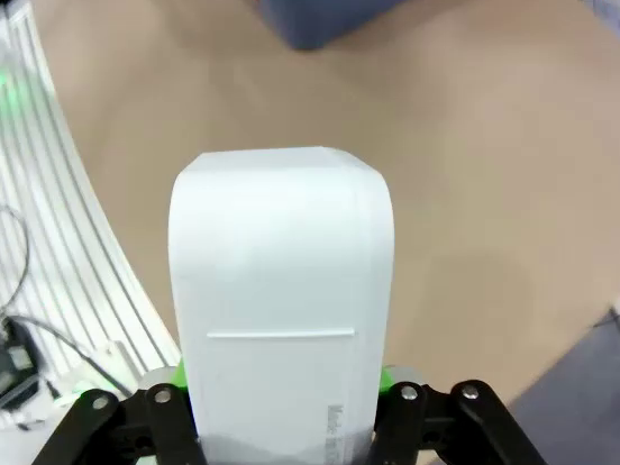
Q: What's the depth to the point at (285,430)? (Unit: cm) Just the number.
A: 9.3
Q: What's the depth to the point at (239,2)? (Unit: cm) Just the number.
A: 41.0
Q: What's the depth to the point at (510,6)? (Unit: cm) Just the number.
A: 36.8
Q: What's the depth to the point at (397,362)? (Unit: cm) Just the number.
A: 31.8
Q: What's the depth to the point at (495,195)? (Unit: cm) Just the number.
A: 33.4
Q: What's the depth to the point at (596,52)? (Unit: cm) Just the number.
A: 34.7
